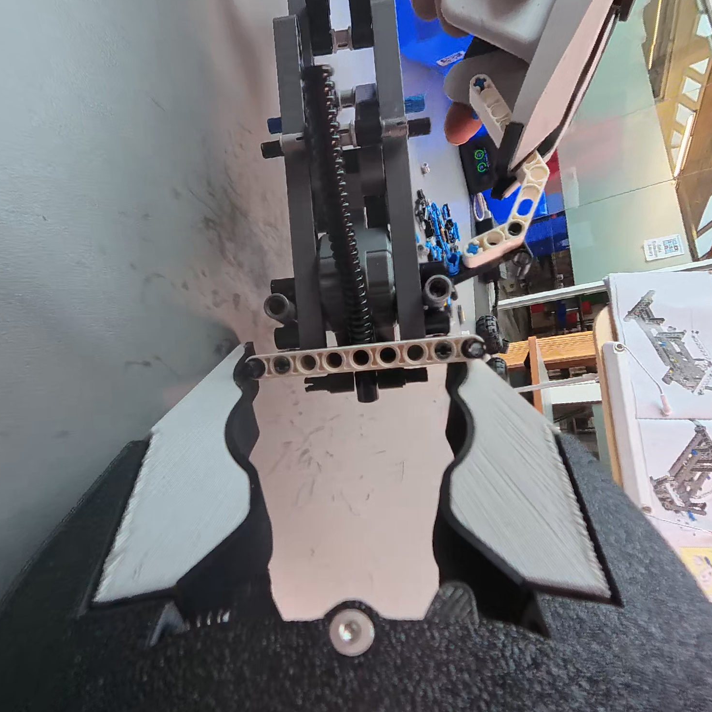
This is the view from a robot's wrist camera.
### Pixel [391, 45] and pixel [532, 328]: how much farther off is the second one?
182.4in

### Pixel [79, 30] and pixel [590, 312]: how much farther off is the second one?
159.2in

### Pixel [571, 2] and pixel [617, 195]: how much farther off is the second one?
159.1in

### From the camera, how far is pixel [413, 432]?
11.6in

### How much is the distance from pixel [391, 45] to pixel [79, 30]?
3.6in

### Please give distance of pixel [617, 195] from pixel [590, 312].
48.4in

